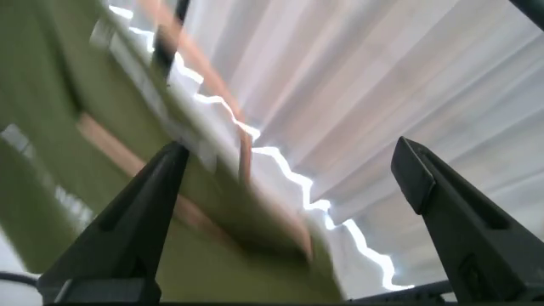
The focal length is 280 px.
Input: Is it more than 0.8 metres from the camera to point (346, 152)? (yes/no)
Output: yes
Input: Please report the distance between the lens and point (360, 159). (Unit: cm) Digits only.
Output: 118.2
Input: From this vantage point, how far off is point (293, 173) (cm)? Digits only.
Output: 144.2
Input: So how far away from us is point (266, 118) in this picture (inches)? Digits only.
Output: 54.3
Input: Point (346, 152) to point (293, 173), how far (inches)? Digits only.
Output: 13.1
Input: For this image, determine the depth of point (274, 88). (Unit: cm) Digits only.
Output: 126.4
